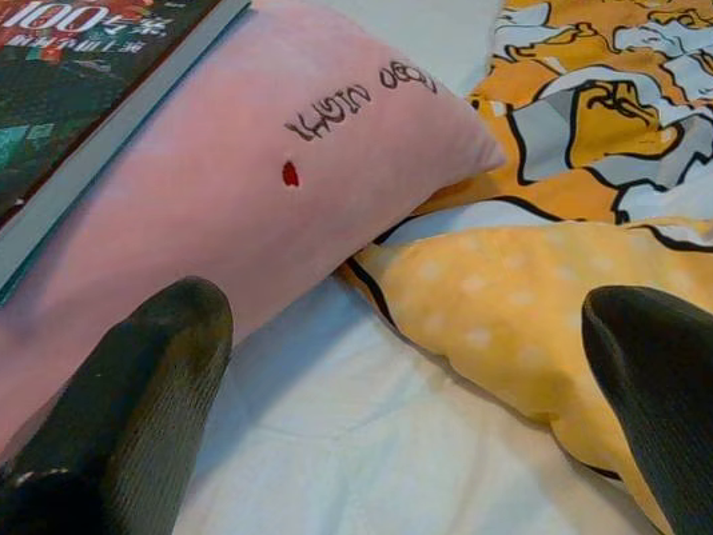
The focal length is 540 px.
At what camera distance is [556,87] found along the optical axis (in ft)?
1.506

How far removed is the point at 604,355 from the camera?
9.8cm

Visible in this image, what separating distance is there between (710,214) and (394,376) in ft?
0.807

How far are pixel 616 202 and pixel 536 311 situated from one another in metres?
0.166

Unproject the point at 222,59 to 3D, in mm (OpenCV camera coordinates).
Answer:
(-59, -92, 240)

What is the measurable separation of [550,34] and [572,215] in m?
0.390

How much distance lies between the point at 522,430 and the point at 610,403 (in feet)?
0.483

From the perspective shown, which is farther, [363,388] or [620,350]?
[363,388]

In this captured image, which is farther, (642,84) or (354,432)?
(642,84)

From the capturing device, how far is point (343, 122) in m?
0.248

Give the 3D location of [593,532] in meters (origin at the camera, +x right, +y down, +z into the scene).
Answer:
(0.089, 0.099, 0.205)

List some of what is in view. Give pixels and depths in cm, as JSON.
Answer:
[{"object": "pink pillow", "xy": [273, 192], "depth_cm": 21.9}, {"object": "yellow blanket", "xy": [568, 299], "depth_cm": 23.8}]

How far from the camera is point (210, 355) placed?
9.1cm

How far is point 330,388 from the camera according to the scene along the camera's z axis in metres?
0.255

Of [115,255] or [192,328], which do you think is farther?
[115,255]

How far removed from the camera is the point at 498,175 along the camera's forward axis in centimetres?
37.2

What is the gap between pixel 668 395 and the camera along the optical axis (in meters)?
0.078

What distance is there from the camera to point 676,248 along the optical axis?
0.270 meters
